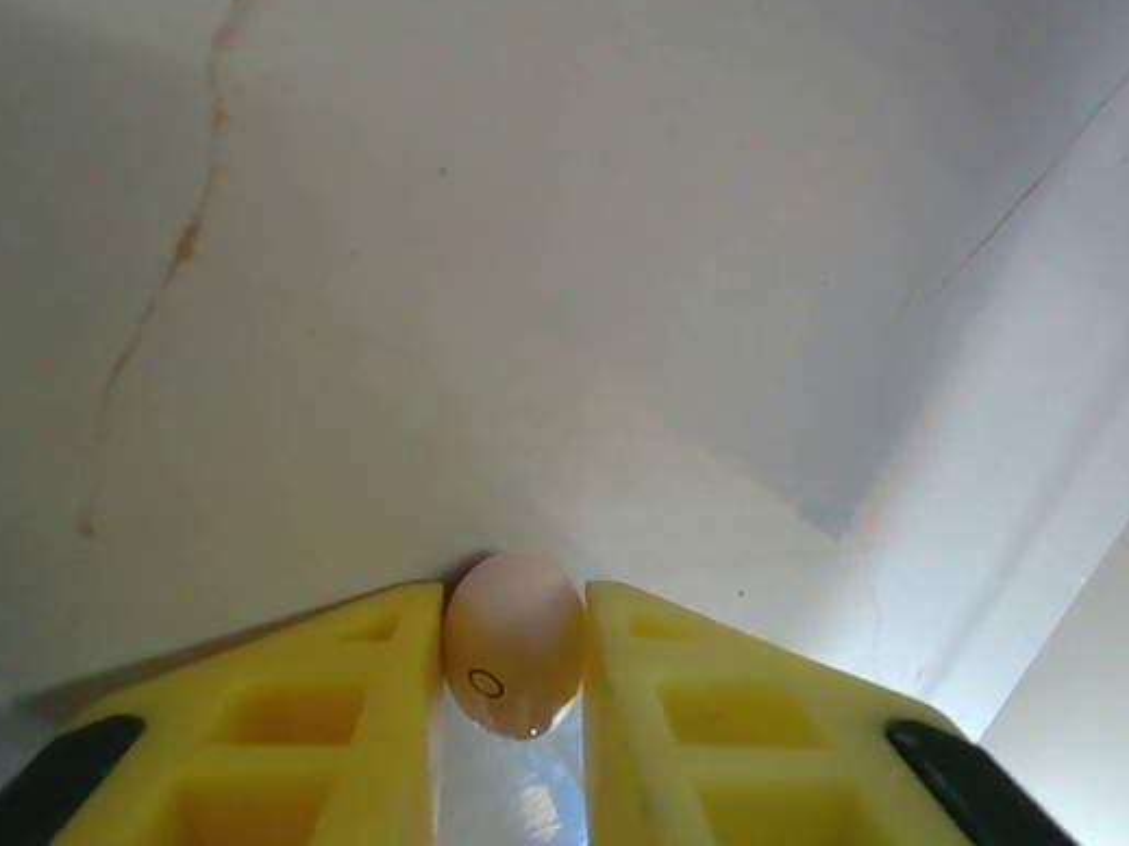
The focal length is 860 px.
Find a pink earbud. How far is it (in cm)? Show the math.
Pixel: (510, 640)
Edges: (513, 553), (513, 738)
Apparent size = 738 - 553 = 185 px
Physical size ~ 1.9 cm
Depth = focal length * physical size / apparent size = 860 * 1.9 / 185 = 8.8 cm
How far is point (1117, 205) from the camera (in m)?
0.173
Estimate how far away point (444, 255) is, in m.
0.072
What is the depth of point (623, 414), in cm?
9.8
